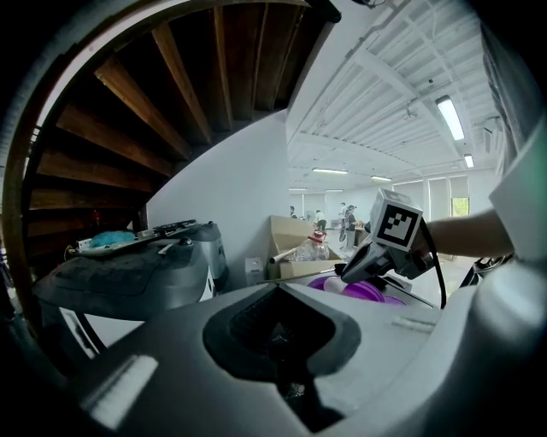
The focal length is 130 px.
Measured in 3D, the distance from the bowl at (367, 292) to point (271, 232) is 1.15 m.
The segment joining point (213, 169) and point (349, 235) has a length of 4.37 m.
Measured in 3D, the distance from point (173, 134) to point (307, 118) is 1.51 m.
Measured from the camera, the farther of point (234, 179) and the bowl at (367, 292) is point (234, 179).
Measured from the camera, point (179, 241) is 0.37 m away.
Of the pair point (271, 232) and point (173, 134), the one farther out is point (271, 232).
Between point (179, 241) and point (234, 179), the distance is 1.10 m.
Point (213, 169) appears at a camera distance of 1.26 m.
